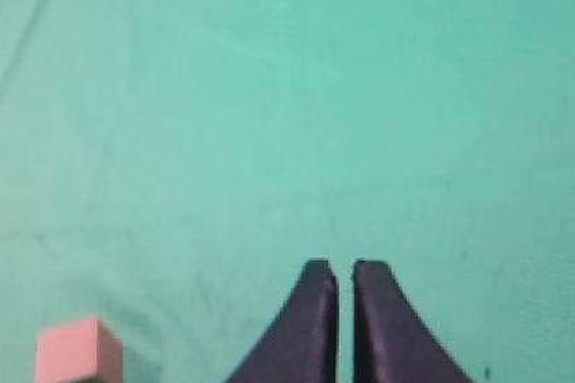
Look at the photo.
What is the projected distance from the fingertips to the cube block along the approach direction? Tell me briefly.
I'd say 146 millimeters.
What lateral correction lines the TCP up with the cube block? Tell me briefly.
119 millimeters to the left.
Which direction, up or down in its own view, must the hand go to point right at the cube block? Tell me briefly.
Should be down.
